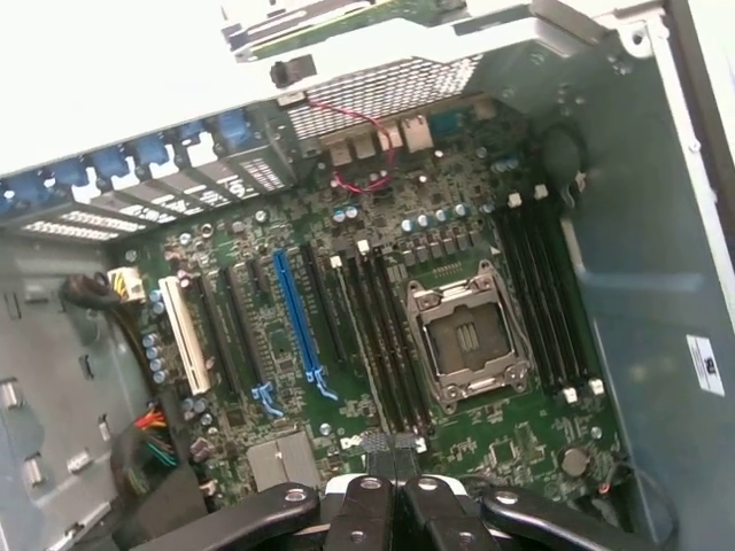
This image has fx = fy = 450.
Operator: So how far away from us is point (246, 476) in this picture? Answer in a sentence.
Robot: Point (246, 476) sits 0.340 metres from the camera.
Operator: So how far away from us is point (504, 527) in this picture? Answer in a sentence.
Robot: Point (504, 527) sits 0.096 metres from the camera.
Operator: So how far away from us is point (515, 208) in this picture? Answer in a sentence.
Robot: Point (515, 208) sits 0.339 metres from the camera.
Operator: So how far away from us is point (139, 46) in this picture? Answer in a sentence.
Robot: Point (139, 46) sits 0.341 metres from the camera.
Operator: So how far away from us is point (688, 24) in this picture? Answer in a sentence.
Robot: Point (688, 24) sits 0.191 metres from the camera.
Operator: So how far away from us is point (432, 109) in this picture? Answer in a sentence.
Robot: Point (432, 109) sits 0.314 metres from the camera.
